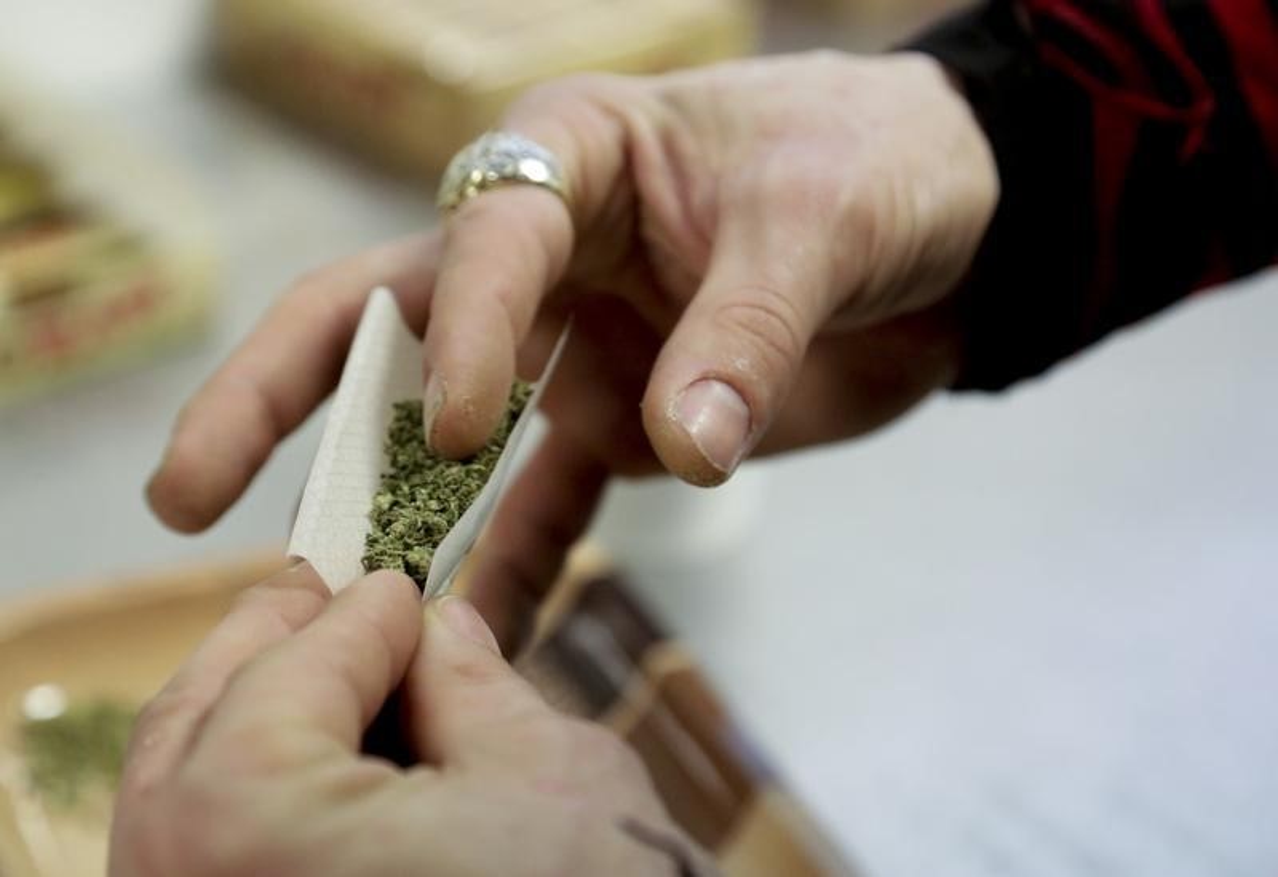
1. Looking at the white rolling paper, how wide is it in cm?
3.2
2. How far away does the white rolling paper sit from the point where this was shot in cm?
39.6
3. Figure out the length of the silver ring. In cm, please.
2.3
